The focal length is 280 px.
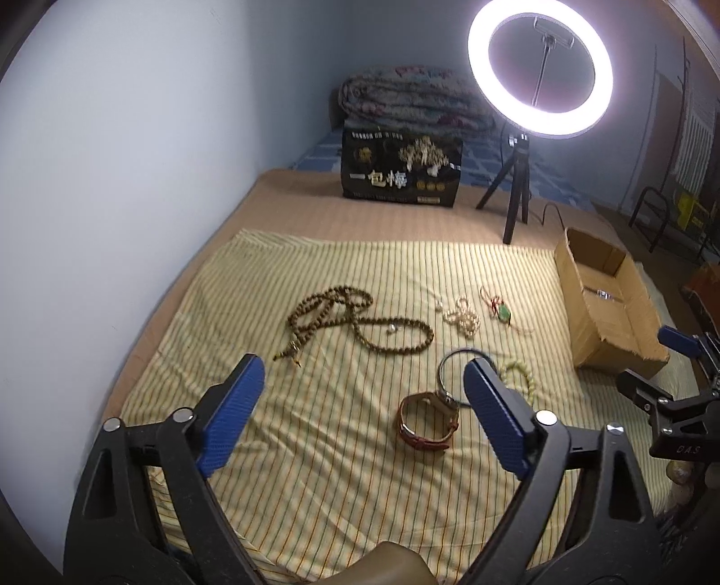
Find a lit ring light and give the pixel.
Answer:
[540, 68]

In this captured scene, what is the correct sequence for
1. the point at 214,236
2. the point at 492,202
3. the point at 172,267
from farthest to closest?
the point at 492,202 > the point at 214,236 > the point at 172,267

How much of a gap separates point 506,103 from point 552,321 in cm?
35.5

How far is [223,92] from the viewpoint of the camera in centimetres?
39.3

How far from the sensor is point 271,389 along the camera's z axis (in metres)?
0.261

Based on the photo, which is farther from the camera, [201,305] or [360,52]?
[360,52]

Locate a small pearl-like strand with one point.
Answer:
(461, 317)

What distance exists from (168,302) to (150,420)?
7.21 inches

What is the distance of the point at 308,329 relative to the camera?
0.313m

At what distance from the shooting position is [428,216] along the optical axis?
1.679ft

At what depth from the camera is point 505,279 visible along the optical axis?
380 millimetres

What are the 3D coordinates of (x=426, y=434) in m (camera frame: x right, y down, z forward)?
(0.062, 0.143, 0.230)

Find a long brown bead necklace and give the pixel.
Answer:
(360, 320)

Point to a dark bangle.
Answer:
(450,360)

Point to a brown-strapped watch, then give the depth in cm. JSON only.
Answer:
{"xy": [428, 423], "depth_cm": 23.8}

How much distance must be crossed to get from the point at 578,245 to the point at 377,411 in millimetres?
452

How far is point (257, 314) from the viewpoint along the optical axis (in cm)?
32.9

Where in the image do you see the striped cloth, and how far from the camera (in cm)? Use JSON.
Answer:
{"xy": [315, 450], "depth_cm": 21.8}

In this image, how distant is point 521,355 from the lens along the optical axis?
28.5 centimetres

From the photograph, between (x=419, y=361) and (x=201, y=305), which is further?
(x=201, y=305)

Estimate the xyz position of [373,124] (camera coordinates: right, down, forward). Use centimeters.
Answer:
(5.4, -69.3, 106.8)

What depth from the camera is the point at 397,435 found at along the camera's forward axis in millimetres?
229

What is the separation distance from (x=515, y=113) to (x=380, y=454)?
0.520 metres
